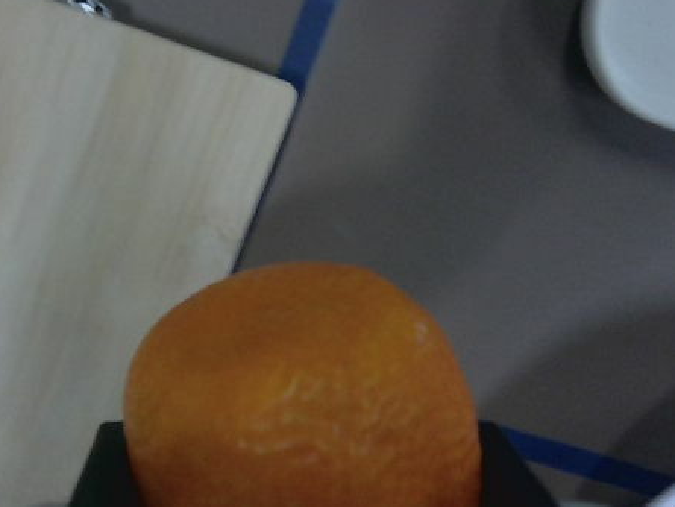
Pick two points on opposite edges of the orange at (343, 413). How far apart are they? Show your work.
Physical size ≈ 6.7 cm
Edge pixels: (125, 413), (475, 413)
Size in the image = 475 − 125 = 350 px
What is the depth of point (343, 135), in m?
0.217
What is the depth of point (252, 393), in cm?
12.2
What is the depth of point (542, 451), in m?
0.243
